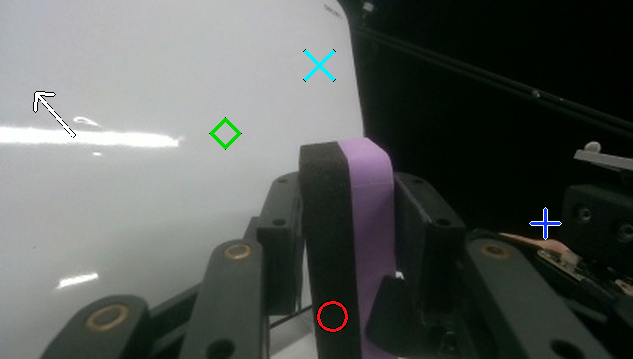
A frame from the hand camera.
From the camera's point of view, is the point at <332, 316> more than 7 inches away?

no

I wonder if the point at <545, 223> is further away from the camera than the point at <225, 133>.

yes

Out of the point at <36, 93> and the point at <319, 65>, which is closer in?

the point at <36, 93>

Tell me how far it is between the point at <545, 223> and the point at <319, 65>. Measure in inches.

roughly 40.1 inches

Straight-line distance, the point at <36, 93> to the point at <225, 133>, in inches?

roughly 3.7 inches

